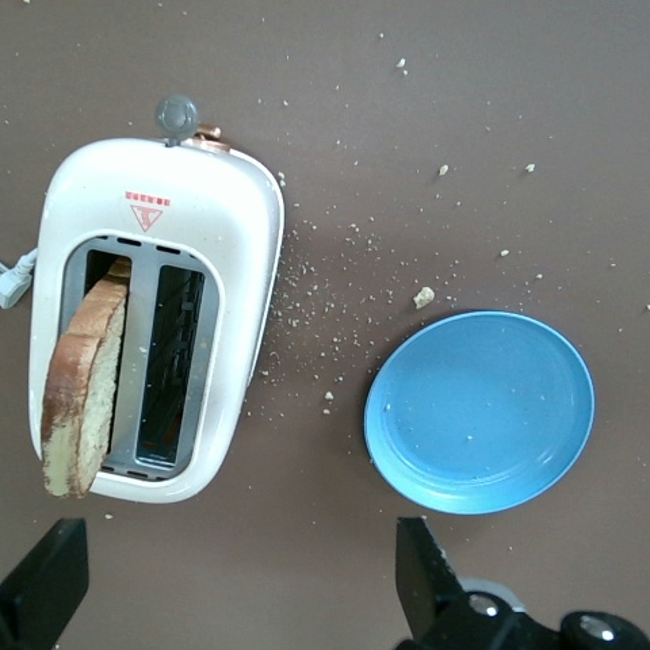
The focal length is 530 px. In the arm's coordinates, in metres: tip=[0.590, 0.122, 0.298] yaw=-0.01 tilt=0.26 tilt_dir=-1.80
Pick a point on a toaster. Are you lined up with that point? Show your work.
Toaster: at (247, 244)
Going straight down, the gripper lands at: (283, 284)
Offset right in the image ≈ -0.013 m
Offset up in the image ≈ 0.063 m
Image right, in the arm's axes = (cos(yaw), sin(yaw)) = (cos(-0.01), sin(-0.01)) = (1.000, -0.010)
Image up, in the arm's axes = (-sin(yaw), cos(yaw)) = (0.010, 1.000)
Move = offset right · image right + offset up · image up = -0.013 · (1.000, -0.010) + 0.063 · (0.010, 1.000) = (-0.012, 0.063) m
Target = tip + move = (0.590, 0.122) + (-0.012, 0.063) = (0.578, 0.185) m
Length of the move = √((-0.012)² + 0.063²) = 0.064 m
Lined up (within 0.02 m)? 0.064 ≥ 0.02, so no
